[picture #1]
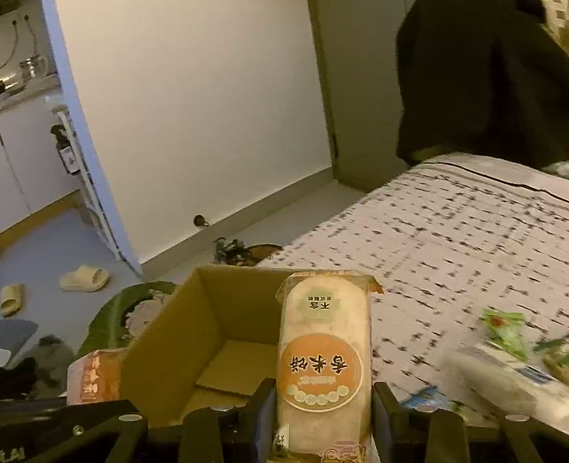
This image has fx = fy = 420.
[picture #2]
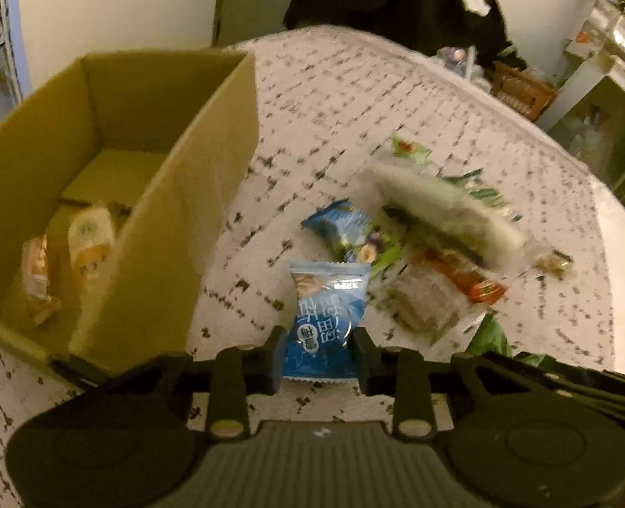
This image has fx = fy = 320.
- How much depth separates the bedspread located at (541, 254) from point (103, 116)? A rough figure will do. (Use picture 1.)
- 0.8 m
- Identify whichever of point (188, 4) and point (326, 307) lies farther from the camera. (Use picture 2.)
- point (188, 4)
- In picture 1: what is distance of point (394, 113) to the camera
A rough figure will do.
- 1.5 m
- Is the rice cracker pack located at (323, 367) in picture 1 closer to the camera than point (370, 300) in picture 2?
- yes
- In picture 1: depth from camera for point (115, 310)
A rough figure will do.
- 1.4 m
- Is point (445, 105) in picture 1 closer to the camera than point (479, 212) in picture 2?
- no
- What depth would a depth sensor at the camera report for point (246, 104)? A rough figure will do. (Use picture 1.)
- 1.6 m
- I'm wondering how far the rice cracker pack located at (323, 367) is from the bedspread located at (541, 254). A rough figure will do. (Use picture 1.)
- 0.4 m
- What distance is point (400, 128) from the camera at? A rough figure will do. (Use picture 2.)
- 0.3 m
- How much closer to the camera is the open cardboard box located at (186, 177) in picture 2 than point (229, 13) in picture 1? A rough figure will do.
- 1.3 m
